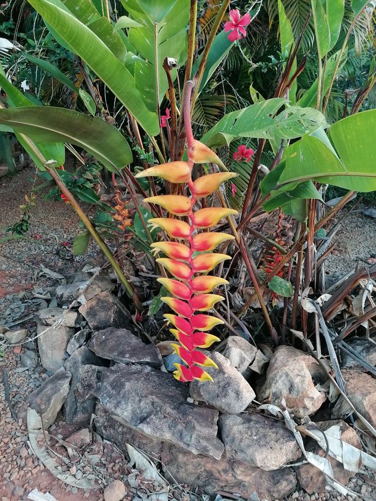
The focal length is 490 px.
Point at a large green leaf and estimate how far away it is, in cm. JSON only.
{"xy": [265, 123], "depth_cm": 107.7}
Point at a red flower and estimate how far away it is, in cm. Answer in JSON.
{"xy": [236, 25], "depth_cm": 127.3}
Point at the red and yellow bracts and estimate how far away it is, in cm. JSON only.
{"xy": [191, 258], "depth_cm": 98.1}
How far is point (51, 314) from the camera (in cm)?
186.8
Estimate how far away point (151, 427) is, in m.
1.387
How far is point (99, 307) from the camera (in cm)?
183.6
